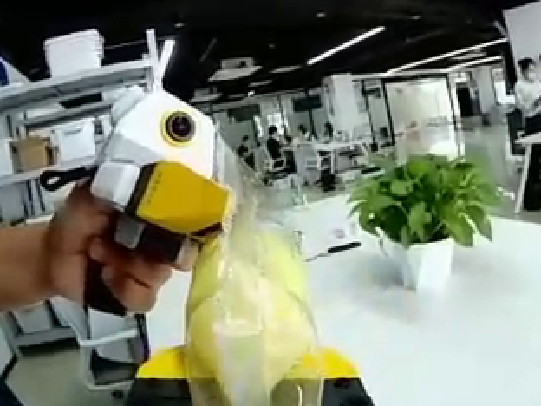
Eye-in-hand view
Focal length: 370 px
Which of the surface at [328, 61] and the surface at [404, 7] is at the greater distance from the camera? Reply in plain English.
I think the surface at [328, 61].
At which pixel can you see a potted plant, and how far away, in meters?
[422, 214], 0.7 meters
